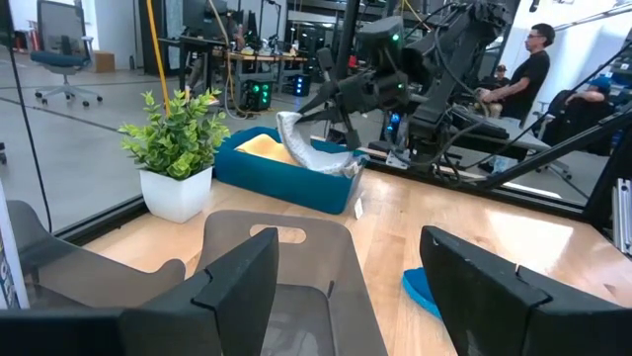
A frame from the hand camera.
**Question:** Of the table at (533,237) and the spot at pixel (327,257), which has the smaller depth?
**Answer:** The spot at pixel (327,257).

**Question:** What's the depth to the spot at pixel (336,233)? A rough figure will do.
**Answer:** Approximately 32 centimetres.

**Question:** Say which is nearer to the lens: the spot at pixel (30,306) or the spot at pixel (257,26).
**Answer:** The spot at pixel (30,306).

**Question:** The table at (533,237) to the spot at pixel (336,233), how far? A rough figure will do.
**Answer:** Approximately 44 centimetres.

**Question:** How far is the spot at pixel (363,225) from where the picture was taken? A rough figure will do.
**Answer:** Approximately 51 centimetres.

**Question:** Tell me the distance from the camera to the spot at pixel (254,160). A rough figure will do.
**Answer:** Approximately 53 centimetres.

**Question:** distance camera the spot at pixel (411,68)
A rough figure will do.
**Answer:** Approximately 57 centimetres.

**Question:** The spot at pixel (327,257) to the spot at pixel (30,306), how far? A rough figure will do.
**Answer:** Approximately 27 centimetres.

